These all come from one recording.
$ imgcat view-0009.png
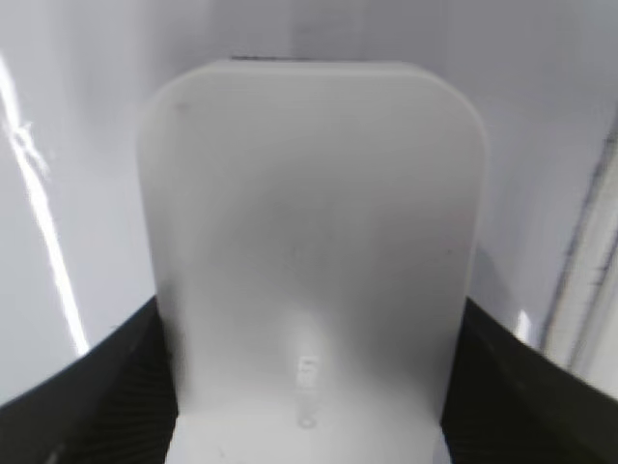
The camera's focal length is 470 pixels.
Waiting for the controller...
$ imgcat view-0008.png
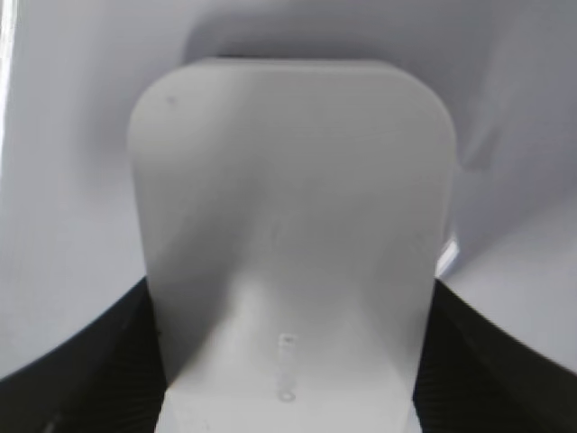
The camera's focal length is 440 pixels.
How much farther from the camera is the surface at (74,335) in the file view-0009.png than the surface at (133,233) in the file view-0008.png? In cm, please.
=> 4.1cm.
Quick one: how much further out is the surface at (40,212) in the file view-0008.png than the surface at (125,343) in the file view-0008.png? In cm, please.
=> Approximately 6.2cm.
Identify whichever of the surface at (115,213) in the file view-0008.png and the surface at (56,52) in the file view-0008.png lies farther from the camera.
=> The surface at (115,213) in the file view-0008.png.
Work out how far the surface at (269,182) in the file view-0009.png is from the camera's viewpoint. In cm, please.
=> Approximately 8.8cm.
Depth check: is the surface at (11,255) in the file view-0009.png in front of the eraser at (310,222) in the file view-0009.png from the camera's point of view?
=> No.
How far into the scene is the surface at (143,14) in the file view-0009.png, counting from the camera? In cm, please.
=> Approximately 13.4cm.
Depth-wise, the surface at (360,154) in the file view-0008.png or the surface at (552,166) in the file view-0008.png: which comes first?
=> The surface at (360,154) in the file view-0008.png.
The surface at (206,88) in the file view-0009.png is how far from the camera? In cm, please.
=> Approximately 8.1cm.
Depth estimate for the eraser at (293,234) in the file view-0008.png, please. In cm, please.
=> Approximately 9.1cm.
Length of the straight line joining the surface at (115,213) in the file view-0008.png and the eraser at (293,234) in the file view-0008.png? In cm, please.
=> Approximately 7.4cm.
